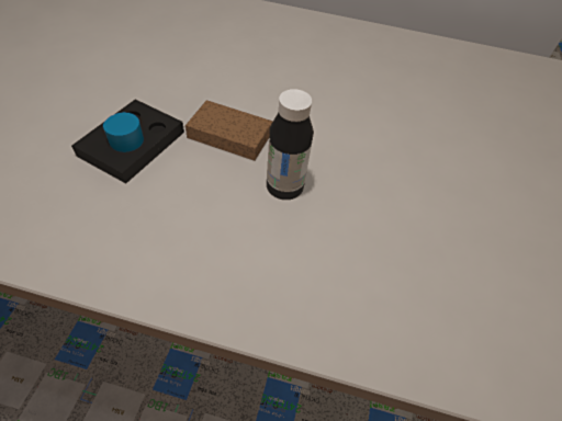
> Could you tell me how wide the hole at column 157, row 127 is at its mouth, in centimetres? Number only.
2.0
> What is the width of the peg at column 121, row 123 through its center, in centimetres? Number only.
3.8
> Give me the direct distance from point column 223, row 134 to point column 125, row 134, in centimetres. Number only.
10.8
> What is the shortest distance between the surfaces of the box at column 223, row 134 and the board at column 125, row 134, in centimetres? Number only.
0.8
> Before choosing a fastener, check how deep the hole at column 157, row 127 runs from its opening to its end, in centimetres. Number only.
0.6
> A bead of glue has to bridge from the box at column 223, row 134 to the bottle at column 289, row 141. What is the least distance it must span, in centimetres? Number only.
2.9
